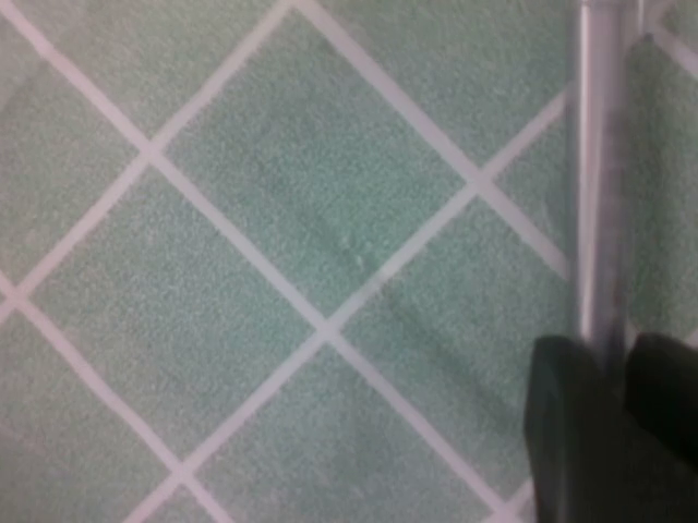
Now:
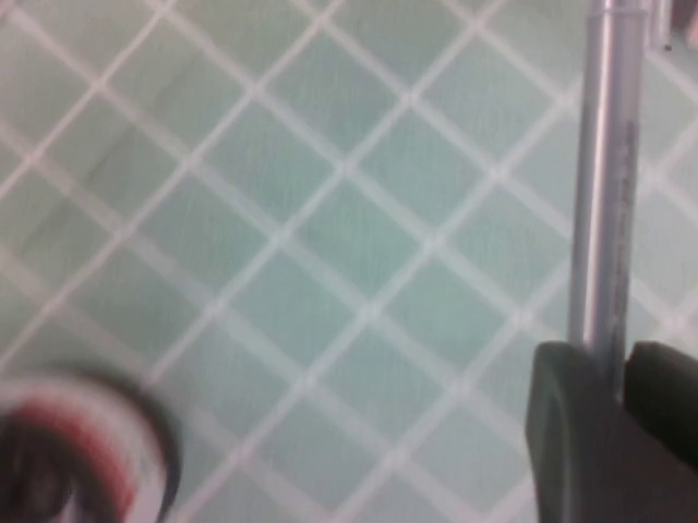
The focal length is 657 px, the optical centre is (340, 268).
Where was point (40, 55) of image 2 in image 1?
out of view
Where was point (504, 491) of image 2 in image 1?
out of view
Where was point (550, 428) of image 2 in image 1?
on the gripper
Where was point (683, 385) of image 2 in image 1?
on the gripper
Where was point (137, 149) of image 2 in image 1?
[50, 108]
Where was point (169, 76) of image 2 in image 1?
out of view
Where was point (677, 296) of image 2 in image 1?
out of view
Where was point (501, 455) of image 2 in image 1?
out of view
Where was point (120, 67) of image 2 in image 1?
out of view
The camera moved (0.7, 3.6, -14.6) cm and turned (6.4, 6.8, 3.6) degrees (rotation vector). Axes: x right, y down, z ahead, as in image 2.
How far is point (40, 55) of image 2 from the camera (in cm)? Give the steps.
Same point in image 1: out of view, so can't triangulate
Depth by eye ≈ 28.0 cm
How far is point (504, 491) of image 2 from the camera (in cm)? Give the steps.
Same point in image 1: out of view, so can't triangulate
Depth by eye ≈ 28.0 cm
